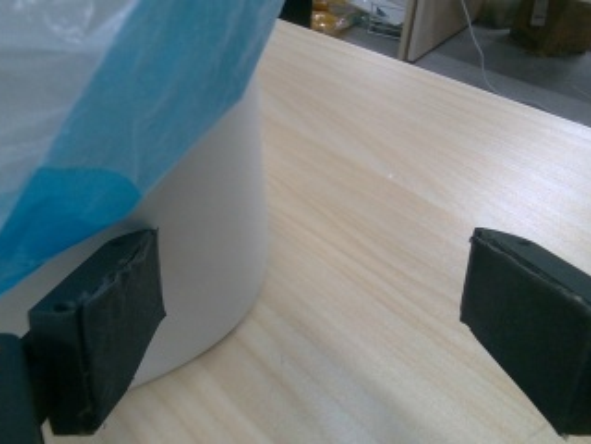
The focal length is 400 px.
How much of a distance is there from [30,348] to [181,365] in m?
0.10

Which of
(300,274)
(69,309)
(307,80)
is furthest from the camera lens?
(307,80)

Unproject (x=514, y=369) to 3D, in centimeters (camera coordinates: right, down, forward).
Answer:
(4.1, 2.7, 7.7)

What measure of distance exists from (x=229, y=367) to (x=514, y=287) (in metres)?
0.12

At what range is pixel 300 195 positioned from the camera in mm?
219

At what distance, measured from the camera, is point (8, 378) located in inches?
2.12

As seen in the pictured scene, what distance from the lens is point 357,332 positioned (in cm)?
16.7

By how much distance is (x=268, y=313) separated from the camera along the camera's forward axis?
173mm

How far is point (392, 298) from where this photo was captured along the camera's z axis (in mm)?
177

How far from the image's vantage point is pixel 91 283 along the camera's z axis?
69 mm

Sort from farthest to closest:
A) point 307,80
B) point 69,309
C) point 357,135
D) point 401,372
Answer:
point 307,80, point 357,135, point 401,372, point 69,309

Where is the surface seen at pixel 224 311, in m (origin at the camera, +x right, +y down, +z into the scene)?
(-0.028, 0.035, 0.156)

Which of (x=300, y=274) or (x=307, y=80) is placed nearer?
(x=300, y=274)

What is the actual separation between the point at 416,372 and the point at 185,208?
0.361ft

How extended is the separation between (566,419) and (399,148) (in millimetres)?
193

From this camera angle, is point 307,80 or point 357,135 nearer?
point 357,135

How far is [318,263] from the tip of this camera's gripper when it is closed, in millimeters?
78

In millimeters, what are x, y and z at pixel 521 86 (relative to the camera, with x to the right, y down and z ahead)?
(790, -475, 1439)

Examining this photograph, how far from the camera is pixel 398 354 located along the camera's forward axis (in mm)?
161

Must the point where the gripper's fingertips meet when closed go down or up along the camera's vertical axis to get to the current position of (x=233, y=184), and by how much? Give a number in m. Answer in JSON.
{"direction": "up", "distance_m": 0.020}

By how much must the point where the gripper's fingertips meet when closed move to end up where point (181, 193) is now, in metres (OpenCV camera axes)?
(-0.032, -0.016, -0.012)

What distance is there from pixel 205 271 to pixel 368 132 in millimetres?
162

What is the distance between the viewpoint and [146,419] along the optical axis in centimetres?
14.4

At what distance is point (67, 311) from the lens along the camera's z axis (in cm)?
6.2

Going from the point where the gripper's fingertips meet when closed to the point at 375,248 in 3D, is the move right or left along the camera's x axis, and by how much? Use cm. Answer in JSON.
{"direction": "right", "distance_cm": 3.6}

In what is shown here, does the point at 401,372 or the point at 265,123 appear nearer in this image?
the point at 401,372
